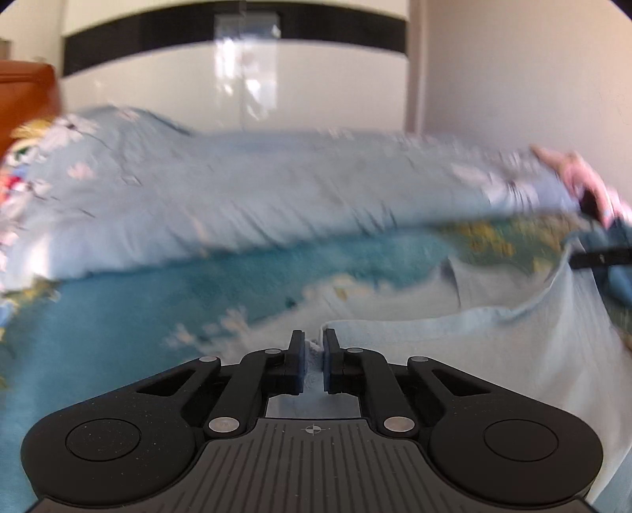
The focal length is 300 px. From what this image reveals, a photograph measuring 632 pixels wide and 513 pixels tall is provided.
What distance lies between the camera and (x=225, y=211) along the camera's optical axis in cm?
36.3

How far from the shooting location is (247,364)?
9.1 centimetres

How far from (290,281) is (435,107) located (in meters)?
3.37

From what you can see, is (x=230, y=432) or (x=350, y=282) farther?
(x=350, y=282)

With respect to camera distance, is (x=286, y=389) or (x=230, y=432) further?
(x=286, y=389)

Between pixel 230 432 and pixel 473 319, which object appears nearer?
pixel 230 432

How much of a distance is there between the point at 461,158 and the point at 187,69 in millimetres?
1415

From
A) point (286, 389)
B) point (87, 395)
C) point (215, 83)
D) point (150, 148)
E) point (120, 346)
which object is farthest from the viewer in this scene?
point (215, 83)

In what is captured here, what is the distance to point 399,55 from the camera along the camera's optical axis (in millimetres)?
1446

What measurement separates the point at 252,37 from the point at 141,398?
1745 millimetres

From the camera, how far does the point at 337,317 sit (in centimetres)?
27.7

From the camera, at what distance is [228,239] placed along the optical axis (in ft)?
1.19

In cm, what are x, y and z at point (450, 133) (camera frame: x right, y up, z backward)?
(147.0, 146.0, -266.2)

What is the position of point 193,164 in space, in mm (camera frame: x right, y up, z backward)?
(-267, 238, -595)

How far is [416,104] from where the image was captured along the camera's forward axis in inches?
118.58

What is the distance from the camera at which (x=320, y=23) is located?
124.2 cm

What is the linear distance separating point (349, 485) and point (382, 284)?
0.29 metres

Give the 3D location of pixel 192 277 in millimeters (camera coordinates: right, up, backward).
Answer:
(-142, -8, -331)

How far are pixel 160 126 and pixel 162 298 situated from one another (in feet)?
3.63

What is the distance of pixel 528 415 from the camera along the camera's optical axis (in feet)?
0.17

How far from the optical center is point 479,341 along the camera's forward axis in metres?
0.24

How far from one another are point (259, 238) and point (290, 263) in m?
0.06

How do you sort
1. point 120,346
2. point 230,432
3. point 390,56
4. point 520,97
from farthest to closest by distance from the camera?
point 520,97 → point 390,56 → point 120,346 → point 230,432
